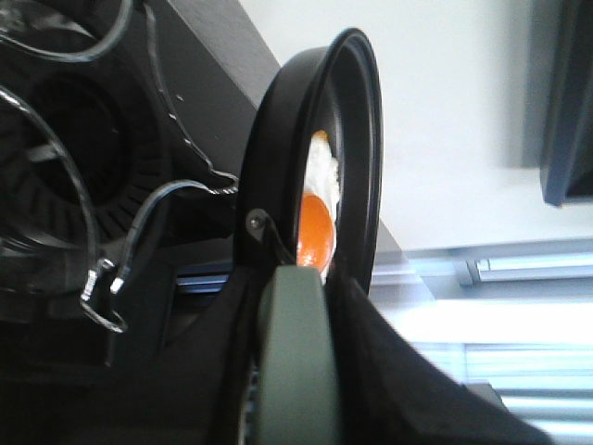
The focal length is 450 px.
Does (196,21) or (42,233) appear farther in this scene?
(196,21)

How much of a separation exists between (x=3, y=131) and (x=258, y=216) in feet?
0.40

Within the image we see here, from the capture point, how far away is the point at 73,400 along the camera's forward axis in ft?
0.82

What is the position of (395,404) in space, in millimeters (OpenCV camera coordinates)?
(14, 29, 65)

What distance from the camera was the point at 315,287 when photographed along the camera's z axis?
101 mm

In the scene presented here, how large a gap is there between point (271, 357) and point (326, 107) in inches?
7.44

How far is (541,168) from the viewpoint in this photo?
0.74m

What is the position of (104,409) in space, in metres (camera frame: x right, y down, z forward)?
(-0.025, 0.026, 0.058)

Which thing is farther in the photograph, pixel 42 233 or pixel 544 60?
pixel 544 60

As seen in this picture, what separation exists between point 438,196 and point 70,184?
77.7 cm

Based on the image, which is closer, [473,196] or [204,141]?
[204,141]

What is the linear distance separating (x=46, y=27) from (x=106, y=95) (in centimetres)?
4.2

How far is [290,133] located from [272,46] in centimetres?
42.9

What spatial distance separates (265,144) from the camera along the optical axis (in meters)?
0.16

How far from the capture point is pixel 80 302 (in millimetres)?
254

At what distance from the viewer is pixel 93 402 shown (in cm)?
6.0

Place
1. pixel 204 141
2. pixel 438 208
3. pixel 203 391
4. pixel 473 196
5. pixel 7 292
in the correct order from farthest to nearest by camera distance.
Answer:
pixel 438 208 > pixel 473 196 > pixel 204 141 > pixel 7 292 > pixel 203 391

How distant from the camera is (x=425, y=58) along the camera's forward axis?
0.54m

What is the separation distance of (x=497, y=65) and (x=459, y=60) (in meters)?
0.05

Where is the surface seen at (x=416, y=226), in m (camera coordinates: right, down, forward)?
(0.279, 0.058, 1.066)

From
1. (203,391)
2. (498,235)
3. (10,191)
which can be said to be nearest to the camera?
(203,391)

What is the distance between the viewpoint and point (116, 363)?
0.28 meters

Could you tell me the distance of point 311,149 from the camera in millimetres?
225
